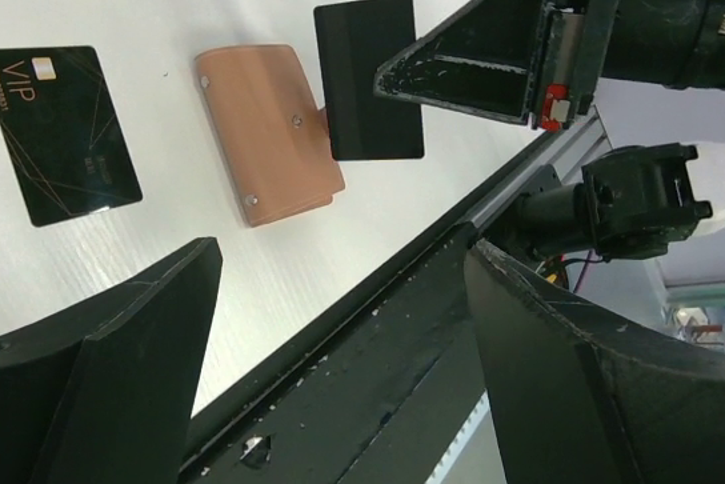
### Panning which way, right or left, would be a mistake if you want the black credit card at 60,130 centred in the shot?
Right.

### Suppose the planner mirrors the frame horizontally. Which side, left or right, holds the black credit card at 60,130?
Right.

